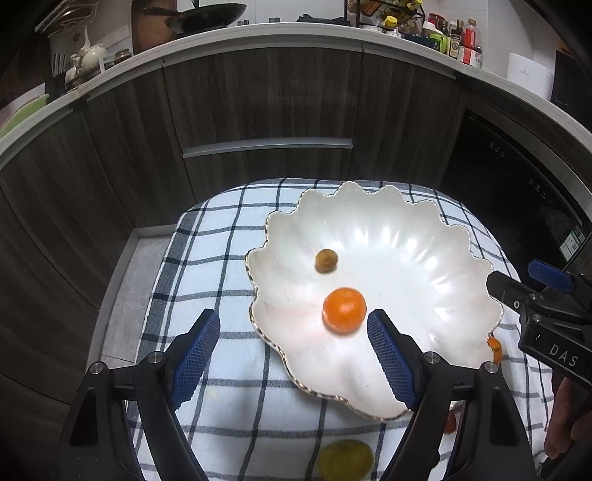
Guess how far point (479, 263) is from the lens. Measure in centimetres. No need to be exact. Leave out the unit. 21
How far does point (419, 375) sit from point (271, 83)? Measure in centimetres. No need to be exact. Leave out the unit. 71
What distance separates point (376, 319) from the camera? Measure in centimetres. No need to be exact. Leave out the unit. 10
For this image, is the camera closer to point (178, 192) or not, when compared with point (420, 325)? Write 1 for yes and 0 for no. 0
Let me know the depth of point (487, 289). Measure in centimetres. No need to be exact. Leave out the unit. 19
